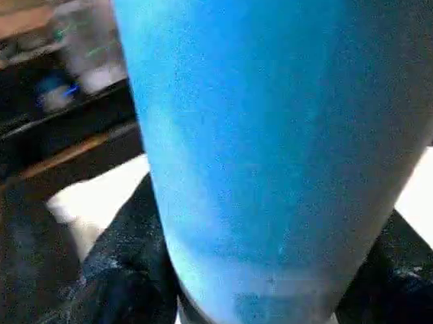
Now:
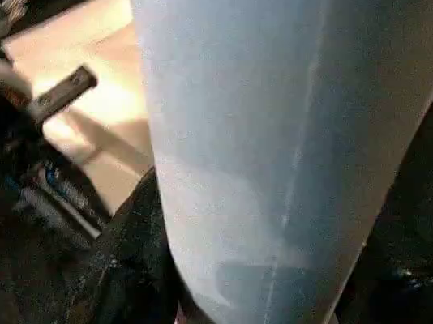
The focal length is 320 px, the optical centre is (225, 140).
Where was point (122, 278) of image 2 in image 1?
on the gripper
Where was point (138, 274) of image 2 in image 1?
on the gripper
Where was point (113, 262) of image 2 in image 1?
on the gripper
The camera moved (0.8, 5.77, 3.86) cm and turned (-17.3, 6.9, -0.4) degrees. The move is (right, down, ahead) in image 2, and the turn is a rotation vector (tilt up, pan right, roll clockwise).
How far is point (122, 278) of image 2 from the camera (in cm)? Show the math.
Match in image 1: it moves with the camera, so can't triangulate
Depth by eye ~ 6.7 cm
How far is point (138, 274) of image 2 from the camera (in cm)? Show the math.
Match in image 1: it moves with the camera, so can't triangulate
Depth by eye ~ 6.9 cm
